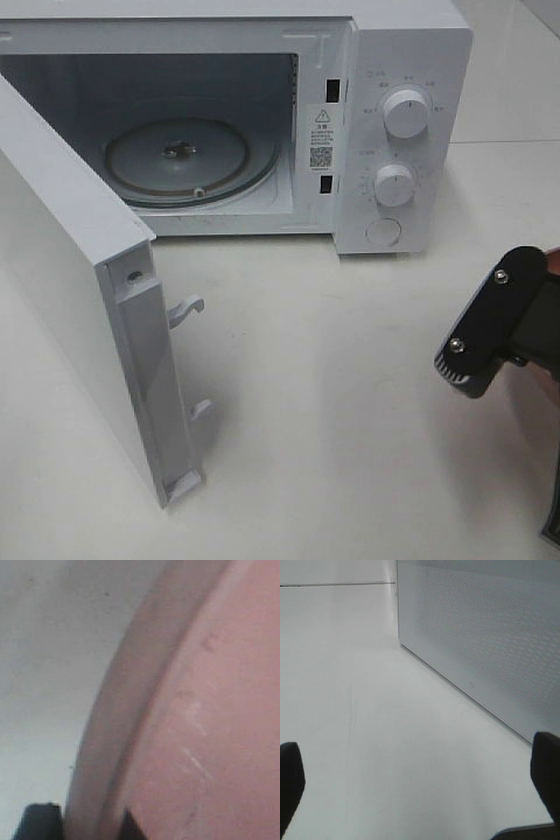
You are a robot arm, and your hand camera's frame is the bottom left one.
- Which is nearer to the camera, would you say: the pink plate at (236, 786) or point (54, 691)? Return JSON.
- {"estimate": "pink plate at (236, 786)"}
- Which is nearest the camera out of point (18, 697) and point (183, 792)? Return JSON.
- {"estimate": "point (183, 792)"}
- camera to point (140, 721) distance pls
(in centimetres) Return JSON.
- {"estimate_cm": 8.3}
- Is it point (129, 722) or point (221, 761) that's closer to the camera? Return JSON.
- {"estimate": "point (129, 722)"}
